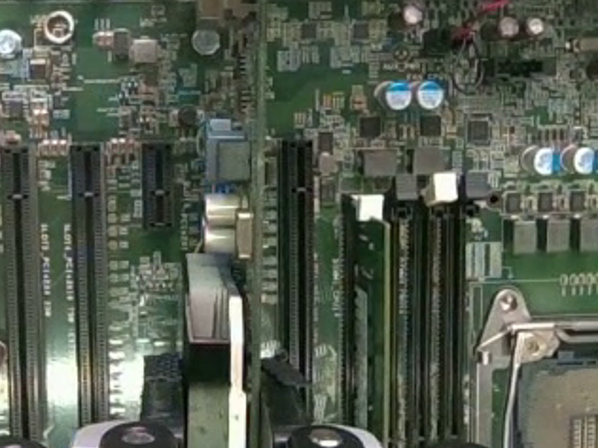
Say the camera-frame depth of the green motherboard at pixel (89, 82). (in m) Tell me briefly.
Close to 0.212m.
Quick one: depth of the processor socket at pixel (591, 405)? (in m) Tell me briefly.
Maybe 0.257m.
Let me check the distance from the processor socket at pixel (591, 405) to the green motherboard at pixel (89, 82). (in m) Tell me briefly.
It's about 0.187m.
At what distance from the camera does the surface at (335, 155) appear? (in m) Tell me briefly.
Close to 0.230m.
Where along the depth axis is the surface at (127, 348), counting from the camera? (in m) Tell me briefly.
Around 0.226m.
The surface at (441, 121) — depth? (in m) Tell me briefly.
0.234m, roughly.
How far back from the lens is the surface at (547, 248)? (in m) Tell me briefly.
0.246m, roughly.
